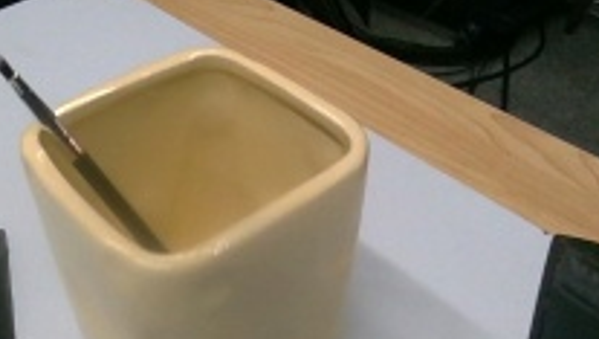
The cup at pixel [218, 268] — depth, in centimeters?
15.2 cm
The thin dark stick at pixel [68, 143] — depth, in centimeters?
18.5 cm
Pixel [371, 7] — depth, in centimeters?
172.9 cm
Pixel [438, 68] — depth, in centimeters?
163.5 cm
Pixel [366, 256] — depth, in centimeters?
29.8 cm
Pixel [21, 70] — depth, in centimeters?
40.9 cm
